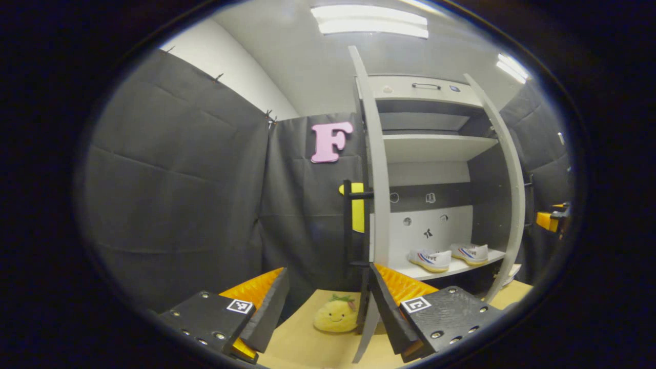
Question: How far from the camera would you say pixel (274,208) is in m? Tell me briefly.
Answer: Along the camera's viewing axis, pixel (274,208) is 1.23 meters out.

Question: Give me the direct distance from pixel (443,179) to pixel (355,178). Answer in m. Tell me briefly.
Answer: The vector from pixel (443,179) to pixel (355,178) has a length of 0.66 meters.

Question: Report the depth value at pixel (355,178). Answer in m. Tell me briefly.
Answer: Pixel (355,178) has a depth from the camera of 1.21 meters.

